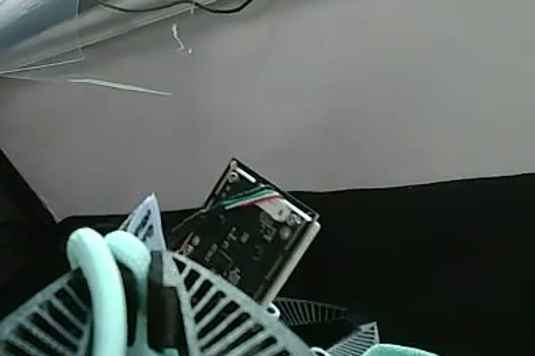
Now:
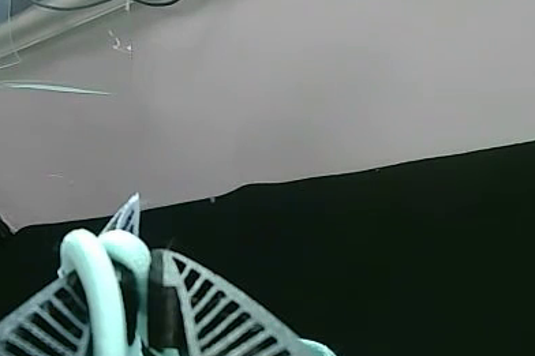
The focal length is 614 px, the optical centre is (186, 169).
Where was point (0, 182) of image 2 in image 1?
[49, 172]
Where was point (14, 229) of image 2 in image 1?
[57, 219]
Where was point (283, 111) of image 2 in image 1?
[332, 121]
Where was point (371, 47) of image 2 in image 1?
[426, 64]
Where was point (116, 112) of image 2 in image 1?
[168, 112]
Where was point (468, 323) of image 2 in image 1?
[506, 341]
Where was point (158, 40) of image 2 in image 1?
[216, 45]
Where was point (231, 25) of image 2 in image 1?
[288, 34]
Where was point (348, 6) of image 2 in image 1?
[407, 23]
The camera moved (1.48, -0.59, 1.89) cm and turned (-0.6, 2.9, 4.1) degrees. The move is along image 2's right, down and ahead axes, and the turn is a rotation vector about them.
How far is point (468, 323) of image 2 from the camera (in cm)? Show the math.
Same point in image 1: (506, 341)
Lens distortion: small
With the camera's turn undone = (506, 341) rotated by (0.6, -2.9, -4.1) degrees = (478, 308)
Shift in y = 308 - 323 = -15 px
Pixels from centre = 308 - 169 = 139 px
Depth = (focal length · move down - pixels from centre · move ahead) / shift = (614 · (-0.59) - 139 · 1.89) / (-15) = (-362.26 - 262.71) / (-15) = -624.97 / (-15) = 41.7 cm
